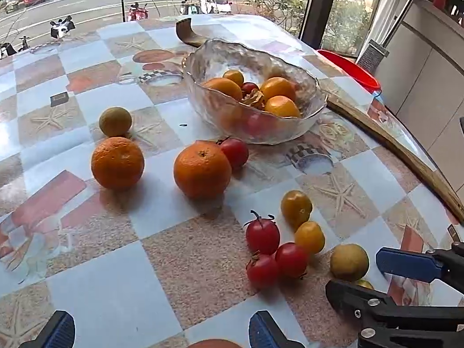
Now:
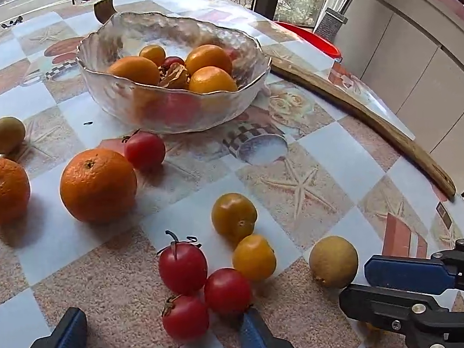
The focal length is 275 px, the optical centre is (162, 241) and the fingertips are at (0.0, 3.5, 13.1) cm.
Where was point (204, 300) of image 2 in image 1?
[275, 262]
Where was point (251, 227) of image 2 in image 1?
[308, 216]
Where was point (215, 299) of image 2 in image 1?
[282, 263]
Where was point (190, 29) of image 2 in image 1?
[263, 61]
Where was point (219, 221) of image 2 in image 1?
[286, 209]
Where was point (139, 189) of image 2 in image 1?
[230, 179]
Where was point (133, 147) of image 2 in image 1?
[227, 148]
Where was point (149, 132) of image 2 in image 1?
[238, 139]
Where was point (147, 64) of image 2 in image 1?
[233, 86]
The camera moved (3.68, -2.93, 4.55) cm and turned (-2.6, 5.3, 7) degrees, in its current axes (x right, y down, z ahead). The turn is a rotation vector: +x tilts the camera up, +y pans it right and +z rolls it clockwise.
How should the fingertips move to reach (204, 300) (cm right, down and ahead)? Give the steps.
Same point in image 1: (275, 262)
Lens distortion: small
Corrected for the turn = (275, 262) rotated by (2.6, -5.3, -7) degrees = (247, 237)
Shift in y = 237 − 300 = -63 px
Pixels from centre = 237 − 241 = -4 px
Depth = (focal length × move down − pixels from centre × move ahead) ÷ shift = (275 × (-2.93) − (-4) × 4.55) ÷ (-63) = (-805.75 − (-18.2)) ÷ (-63) = -787.55 ÷ (-63) = 12.5 cm
Right of the camera = (x − centre x) × depth ÷ focal length = (204 − 162) × 12.5 ÷ 275 = 1.9 cm
Down from the camera = (y − centre y) × depth ÷ focal length = (300 − 241) × 12.5 ÷ 275 = 2.7 cm
From the fingertips = (right, down, depth) − fingertips = (1.9, 2.7, 12.5) − (0.0, 3.5, 13.1) = (1.9, -0.8, -0.6) cm
Between the fingers? maybe
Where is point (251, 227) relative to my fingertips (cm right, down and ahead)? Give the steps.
Same point in image 1: (308, 216)
Lens distortion: too large to triangulate
Estimated depth ≈ 12.9 cm
Right of the camera ≈ 4.4 cm
Down from the camera ≈ -0.7 cm
From the fingertips = (right, down, depth) − fingertips = (4.4, -0.7, 12.9) − (0.0, 3.5, 13.1) = (4.4, -4.2, -0.2) cm
Between the fingers? no
